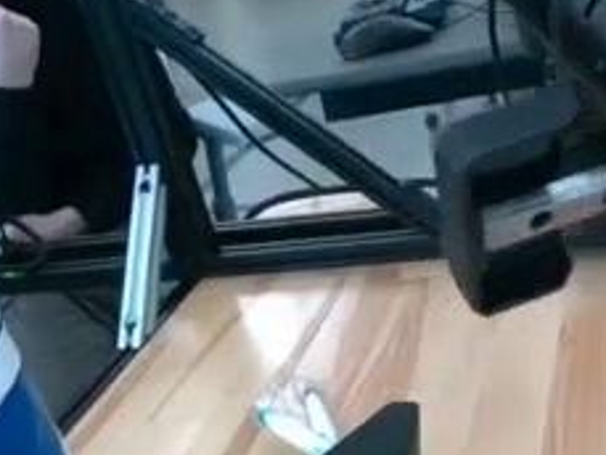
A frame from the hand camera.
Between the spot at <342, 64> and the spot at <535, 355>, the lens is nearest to the spot at <535, 355>.
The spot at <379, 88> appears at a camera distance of 104 centimetres.
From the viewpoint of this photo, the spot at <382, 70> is 104 centimetres away.
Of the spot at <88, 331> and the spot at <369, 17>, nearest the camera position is the spot at <88, 331>.
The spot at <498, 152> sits 19 centimetres from the camera.
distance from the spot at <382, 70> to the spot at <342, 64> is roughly 7 centimetres
